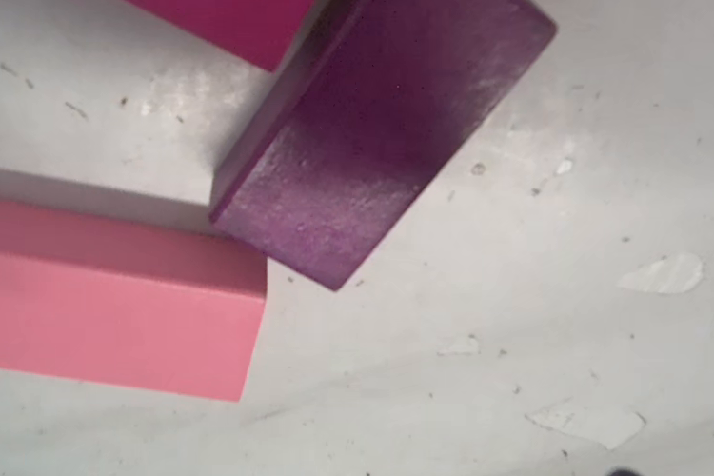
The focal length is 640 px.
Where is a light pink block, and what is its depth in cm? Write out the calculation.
Location: (98, 299)
Endpoints: (85, 381), (109, 219)
Size in the image = √((109 − 85)² + (381 − 219)²) = 164 px
Real size ≈ 3.1 cm
Depth = focal length × real size / size in the image = 640 × 3.1 / 164 = 12.1 cm
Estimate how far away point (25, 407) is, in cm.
15.5
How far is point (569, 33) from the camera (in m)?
0.113
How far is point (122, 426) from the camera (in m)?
0.159
